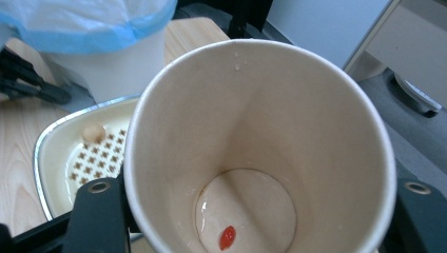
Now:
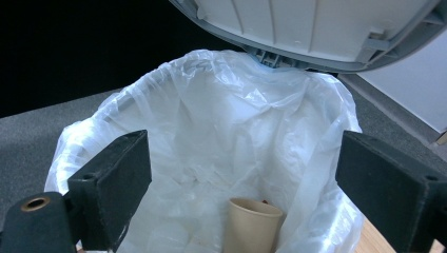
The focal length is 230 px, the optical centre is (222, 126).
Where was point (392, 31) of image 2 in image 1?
out of view
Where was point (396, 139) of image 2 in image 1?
hidden
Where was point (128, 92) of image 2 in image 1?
out of view
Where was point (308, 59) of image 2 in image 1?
out of view
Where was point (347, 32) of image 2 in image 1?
out of view
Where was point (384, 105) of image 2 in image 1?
hidden
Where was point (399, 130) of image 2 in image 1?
hidden
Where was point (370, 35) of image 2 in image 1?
out of view
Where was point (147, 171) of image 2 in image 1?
on the gripper
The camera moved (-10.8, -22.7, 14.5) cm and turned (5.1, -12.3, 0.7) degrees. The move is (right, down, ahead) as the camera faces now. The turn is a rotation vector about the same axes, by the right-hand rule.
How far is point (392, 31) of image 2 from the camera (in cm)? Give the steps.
Match in image 1: out of view, so can't triangulate
Depth ≈ 13.3 cm
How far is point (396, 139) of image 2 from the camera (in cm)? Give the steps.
Match in image 1: hidden, so can't triangulate
Depth ≈ 126.3 cm
